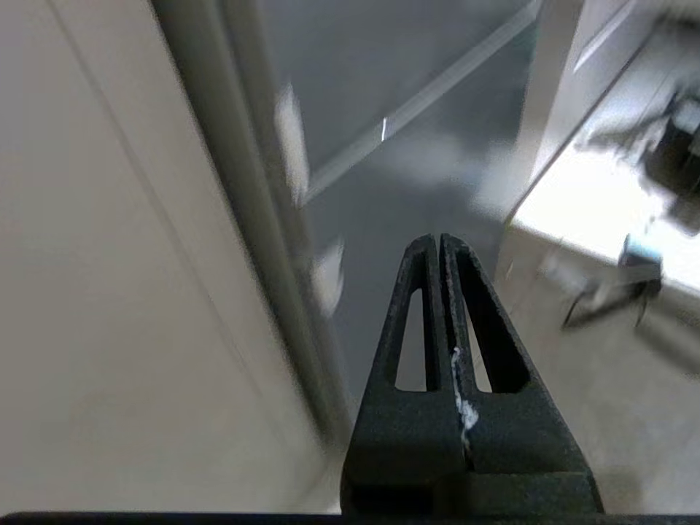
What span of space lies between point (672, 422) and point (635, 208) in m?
0.78

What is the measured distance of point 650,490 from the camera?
922mm

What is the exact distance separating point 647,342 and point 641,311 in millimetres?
103

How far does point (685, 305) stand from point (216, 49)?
1358 millimetres

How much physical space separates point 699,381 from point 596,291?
1.100ft

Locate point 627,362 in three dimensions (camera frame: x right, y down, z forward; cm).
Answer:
(68.8, 24.9, 112.6)

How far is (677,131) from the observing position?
1.45 m

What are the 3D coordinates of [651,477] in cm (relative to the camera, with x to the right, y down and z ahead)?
(62.8, 45.0, 93.7)

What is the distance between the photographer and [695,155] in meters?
1.40

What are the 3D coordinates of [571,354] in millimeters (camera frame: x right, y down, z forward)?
(558, 233, 1161)

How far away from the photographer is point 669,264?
1336 mm

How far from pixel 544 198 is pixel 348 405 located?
1.17m

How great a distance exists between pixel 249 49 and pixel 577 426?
1.03 m

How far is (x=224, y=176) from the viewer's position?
463 mm

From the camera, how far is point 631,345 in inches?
45.59

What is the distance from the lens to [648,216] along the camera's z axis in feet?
4.88

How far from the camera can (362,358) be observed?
0.71 meters

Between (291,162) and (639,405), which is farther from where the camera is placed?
(639,405)

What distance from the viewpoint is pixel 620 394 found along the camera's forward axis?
1073mm
